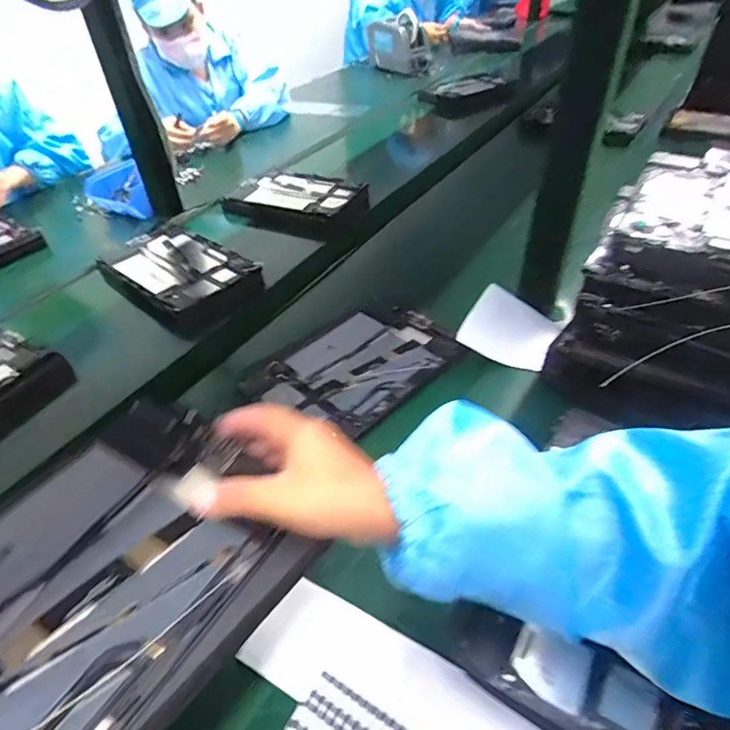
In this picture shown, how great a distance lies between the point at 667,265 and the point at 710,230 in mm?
46

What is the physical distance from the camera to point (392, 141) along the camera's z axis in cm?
241.4

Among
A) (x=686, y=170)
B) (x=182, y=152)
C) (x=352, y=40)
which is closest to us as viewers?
(x=686, y=170)

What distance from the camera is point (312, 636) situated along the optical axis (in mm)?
382

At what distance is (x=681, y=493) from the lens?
0.827 feet

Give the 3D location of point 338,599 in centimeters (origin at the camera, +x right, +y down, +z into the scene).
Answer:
(-2.1, 18.8, 39.6)

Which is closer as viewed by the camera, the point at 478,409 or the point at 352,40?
the point at 478,409

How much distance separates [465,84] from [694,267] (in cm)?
130.6

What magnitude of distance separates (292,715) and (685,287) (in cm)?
42.4

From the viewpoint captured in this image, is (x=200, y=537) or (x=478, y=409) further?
(x=478, y=409)

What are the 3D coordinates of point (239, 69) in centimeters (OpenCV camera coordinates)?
(-34.4, -80.7, 135.5)

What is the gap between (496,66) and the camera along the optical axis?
1.922 metres

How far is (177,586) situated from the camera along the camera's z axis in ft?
0.823

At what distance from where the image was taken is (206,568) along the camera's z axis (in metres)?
0.259

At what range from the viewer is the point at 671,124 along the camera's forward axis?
1.164 meters

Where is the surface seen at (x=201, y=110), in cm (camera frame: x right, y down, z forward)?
(-44.7, -69.3, 134.9)

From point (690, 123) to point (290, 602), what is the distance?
1.264m

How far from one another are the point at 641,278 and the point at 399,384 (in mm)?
251

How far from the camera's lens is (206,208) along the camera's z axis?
952mm

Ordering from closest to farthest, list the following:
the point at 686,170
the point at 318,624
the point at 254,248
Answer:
the point at 318,624 → the point at 686,170 → the point at 254,248

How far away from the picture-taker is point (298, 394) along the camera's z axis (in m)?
0.551

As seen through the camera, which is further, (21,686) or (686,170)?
(686,170)

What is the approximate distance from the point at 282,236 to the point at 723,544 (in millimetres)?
814
